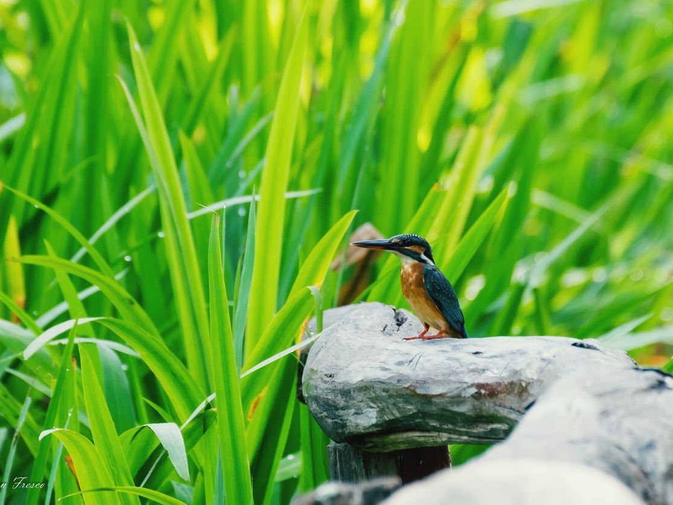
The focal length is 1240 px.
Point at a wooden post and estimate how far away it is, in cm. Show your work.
Pixel: (385, 462)
Edges: (330, 464), (450, 462)
Span in the image = √((450 − 330)² + (464 − 462)²) = 120 px
Real span ≈ 14.4 cm
Depth = focal length × real span ÷ span in the image = 1240 × 14.4 ÷ 120 = 148.8 cm
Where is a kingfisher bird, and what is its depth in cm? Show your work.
Pixel: (424, 286)
Edges: (393, 236), (456, 337)
Span in the image = √((456 − 393)² + (337 − 236)²) = 119 px
Real span ≈ 14.8 cm
Depth = focal length × real span ÷ span in the image = 1240 × 14.8 ÷ 119 = 154.2 cm
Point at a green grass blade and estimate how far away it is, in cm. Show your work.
Pixel: (173, 220)
Edges: (130, 28), (207, 385)
Span in the image = √((207 − 130)² + (385 − 28)²) = 365 px
Real span ≈ 49.5 cm
Depth = focal length × real span ÷ span in the image = 1240 × 49.5 ÷ 365 = 168.2 cm
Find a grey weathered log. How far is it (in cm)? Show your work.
Pixel: (430, 379)
Edges: (302, 384), (633, 365)
Span in the image = √((633 − 302)² + (384 − 365)²) = 332 px
Real span ≈ 35.4 cm
Depth = focal length × real span ÷ span in the image = 1240 × 35.4 ÷ 332 = 132.2 cm
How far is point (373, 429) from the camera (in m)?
1.363
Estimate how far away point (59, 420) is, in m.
1.545
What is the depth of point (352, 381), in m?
1.348
